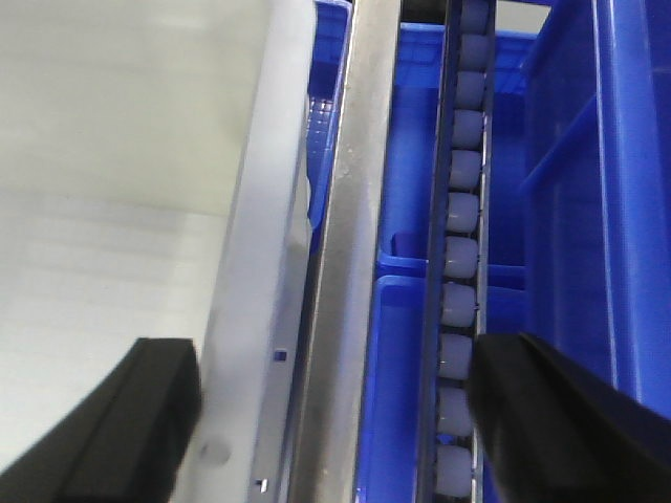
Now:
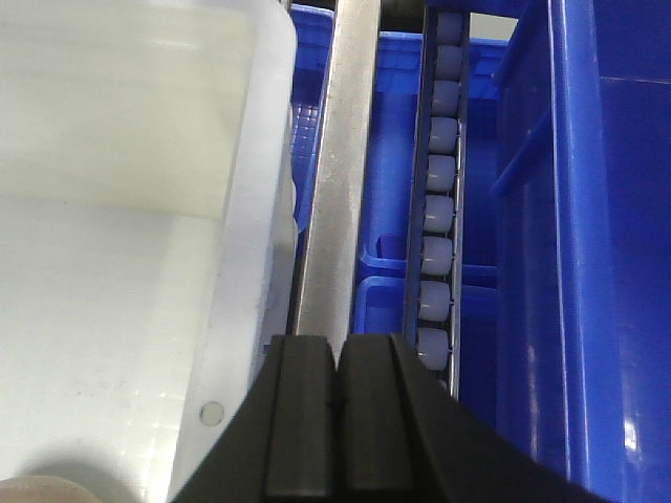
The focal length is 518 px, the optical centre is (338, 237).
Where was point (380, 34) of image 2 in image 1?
[399, 22]
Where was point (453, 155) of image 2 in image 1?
[478, 150]
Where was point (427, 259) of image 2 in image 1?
[450, 260]
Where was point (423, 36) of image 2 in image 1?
[445, 25]
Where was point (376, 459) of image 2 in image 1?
on the gripper
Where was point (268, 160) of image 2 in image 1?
[284, 153]
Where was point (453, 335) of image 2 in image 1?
hidden
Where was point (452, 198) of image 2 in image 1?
[477, 196]
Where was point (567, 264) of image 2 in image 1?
[617, 272]
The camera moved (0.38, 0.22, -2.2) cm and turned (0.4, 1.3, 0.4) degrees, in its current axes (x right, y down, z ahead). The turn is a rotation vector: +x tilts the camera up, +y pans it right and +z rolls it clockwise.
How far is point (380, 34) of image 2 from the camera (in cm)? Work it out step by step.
Match in image 1: (399, 22)
Lens distortion: small
With the camera's turn undone = (399, 22) rotated by (-0.4, -1.3, -0.4) degrees = (385, 26)
Disparity in y = 26 − 34 = -8 px, too small to triangulate
Estimated depth ≈ 44.8 cm
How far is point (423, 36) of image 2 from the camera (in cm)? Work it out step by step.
Match in image 1: (445, 25)
Lens distortion: small
With the camera's turn undone = (445, 25) rotated by (-0.4, -1.3, -0.4) degrees = (431, 29)
Disparity in x = 431 − 423 = 8 px, too small to triangulate
Estimated depth ≈ 47.0 cm
